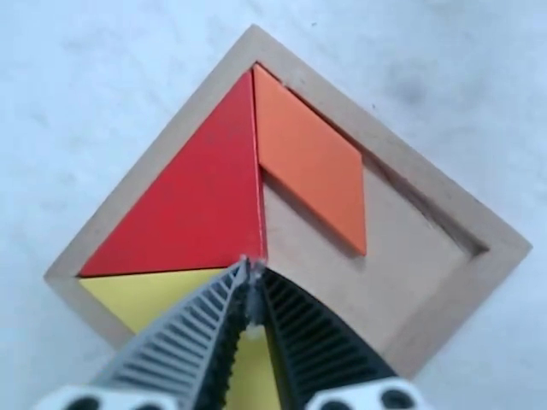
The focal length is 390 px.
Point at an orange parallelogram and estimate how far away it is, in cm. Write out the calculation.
Pixel: (312, 157)
Edges: (285, 187), (335, 131)
Size in the image = sqrt((335 - 285)^2 + (187 - 131)^2) = 75 px
Real size ≈ 2.3 cm
Distance = focal length * real size / size in the image = 390 * 2.3 / 75 = 12.0 cm
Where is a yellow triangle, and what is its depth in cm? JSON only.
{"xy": [155, 295], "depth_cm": 12.8}
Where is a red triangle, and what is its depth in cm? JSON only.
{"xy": [197, 206], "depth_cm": 12.7}
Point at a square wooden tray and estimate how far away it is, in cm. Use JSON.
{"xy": [479, 248], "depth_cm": 12.3}
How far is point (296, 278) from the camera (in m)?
0.131
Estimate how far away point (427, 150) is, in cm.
12.7
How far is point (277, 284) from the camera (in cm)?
11.4
